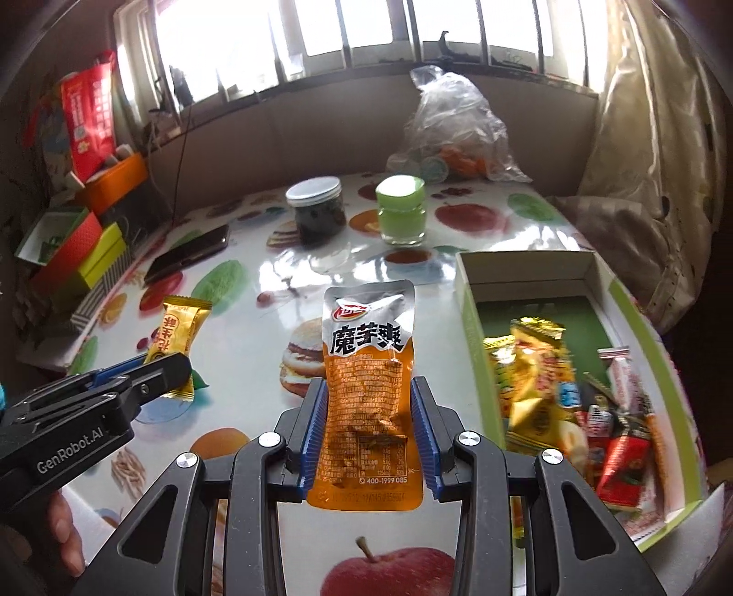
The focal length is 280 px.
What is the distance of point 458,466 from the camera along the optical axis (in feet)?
0.23

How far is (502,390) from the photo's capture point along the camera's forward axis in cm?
14.6

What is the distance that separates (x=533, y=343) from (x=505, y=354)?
0.02 meters

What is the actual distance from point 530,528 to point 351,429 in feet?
0.26

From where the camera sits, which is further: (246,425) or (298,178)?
(298,178)

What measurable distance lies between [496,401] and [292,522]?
0.14m

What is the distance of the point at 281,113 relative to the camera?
451 mm

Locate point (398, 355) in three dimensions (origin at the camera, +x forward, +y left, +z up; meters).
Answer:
(0.130, -0.015, -0.020)

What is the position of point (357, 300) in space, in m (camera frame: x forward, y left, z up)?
(0.158, 0.005, 0.007)

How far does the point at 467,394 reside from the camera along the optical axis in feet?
0.56

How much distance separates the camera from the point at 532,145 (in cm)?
45.5

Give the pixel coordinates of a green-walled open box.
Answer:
(472, 329)

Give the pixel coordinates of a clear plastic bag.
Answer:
[454,129]

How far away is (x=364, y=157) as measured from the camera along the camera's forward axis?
0.51 m

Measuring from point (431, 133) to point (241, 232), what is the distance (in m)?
0.34

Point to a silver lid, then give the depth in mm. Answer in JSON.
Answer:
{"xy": [314, 189], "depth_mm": 315}

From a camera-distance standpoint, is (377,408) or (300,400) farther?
(300,400)

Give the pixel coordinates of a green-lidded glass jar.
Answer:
[400,209]

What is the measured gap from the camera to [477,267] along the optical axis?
22.3cm

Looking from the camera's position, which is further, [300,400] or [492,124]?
[492,124]

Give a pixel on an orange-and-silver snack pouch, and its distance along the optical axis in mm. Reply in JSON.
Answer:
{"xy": [369, 380], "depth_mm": 123}

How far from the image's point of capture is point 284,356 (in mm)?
218
